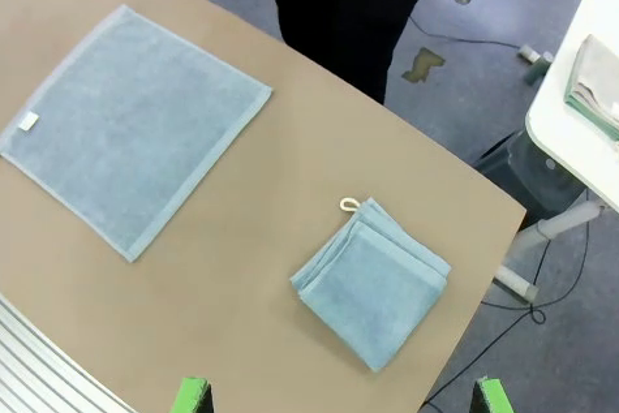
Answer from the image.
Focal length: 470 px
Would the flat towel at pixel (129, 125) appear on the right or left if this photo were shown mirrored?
right

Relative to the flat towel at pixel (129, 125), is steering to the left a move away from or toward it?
toward

